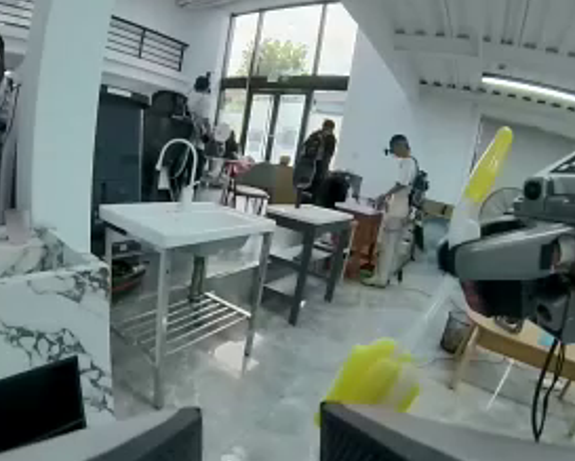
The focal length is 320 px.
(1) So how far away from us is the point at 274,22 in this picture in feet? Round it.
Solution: It's about 20 feet away.
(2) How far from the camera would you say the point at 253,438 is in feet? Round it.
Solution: 4 feet.
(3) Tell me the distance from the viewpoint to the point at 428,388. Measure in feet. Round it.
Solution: That's 6 feet.
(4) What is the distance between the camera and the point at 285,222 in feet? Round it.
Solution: 7 feet.
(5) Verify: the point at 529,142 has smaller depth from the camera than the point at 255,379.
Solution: no
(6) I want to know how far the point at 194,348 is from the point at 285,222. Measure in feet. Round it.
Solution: I'd say 3 feet.
